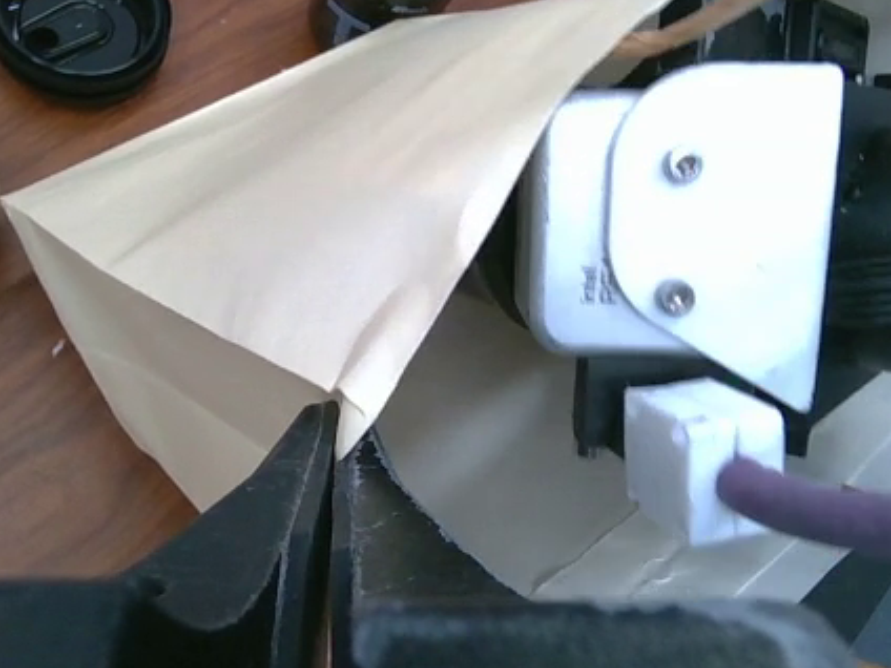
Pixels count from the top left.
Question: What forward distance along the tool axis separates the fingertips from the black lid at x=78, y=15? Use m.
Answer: about 0.304 meters

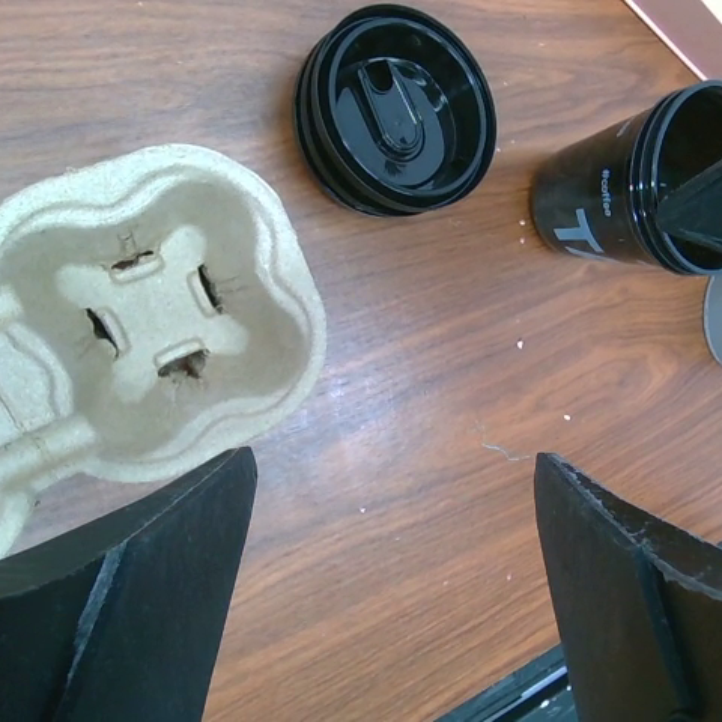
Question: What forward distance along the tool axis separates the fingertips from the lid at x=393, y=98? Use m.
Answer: about 0.192 meters

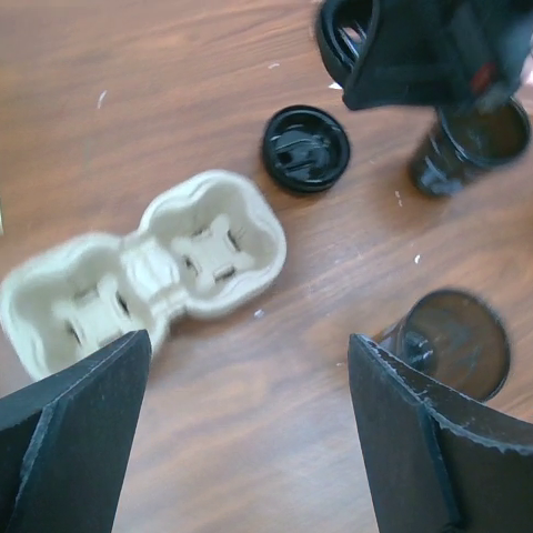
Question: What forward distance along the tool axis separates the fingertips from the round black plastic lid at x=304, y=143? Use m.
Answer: about 0.306 meters

